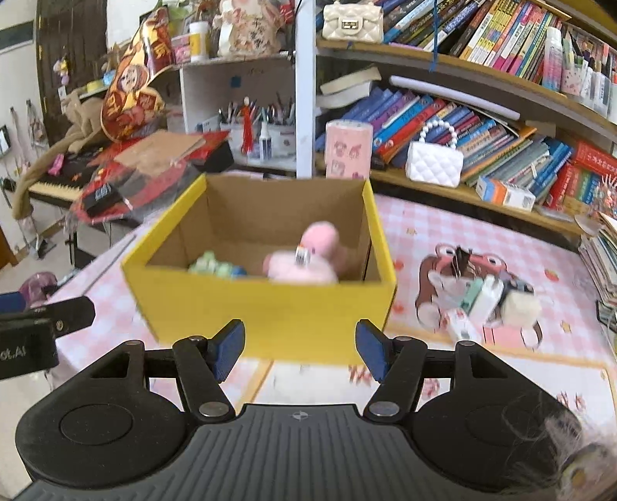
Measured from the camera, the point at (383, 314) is 23.1 cm away.
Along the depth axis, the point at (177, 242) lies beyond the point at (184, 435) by 28.3 cm.
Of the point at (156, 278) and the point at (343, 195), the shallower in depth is the point at (156, 278).
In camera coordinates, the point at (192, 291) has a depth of 23.0 cm.
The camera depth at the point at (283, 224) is 43.3 cm.
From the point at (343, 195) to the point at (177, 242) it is 22.9 cm.
